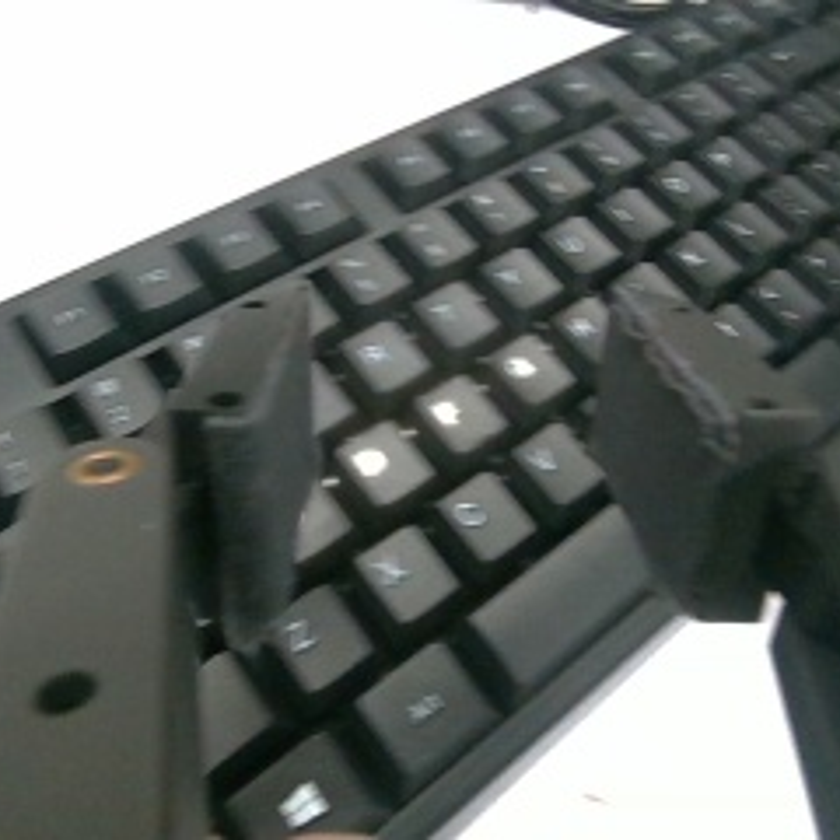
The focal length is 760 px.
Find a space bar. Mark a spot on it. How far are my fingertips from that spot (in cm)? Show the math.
Where the fingertips would meet: at (439, 387), depth: about 10.8 cm
Space bar: at (544, 621), depth: about 13.3 cm
Ahead = object depth - fingertip depth = 13.3 - 10.8 = 2.5 cm
Right of the fingertips: about 1.9 cm
Down from the fingertips: about 4.0 cm
Straight-line distance = sqrt(ahead^2 + right^2 + down^2) = sqrt(2.5^2 + 1.9^2 + 4.0^2) = 5.1 cm
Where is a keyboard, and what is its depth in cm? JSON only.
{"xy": [775, 166], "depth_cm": 19.9}
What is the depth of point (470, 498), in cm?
14.1
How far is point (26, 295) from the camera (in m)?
0.15
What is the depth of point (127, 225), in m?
0.19
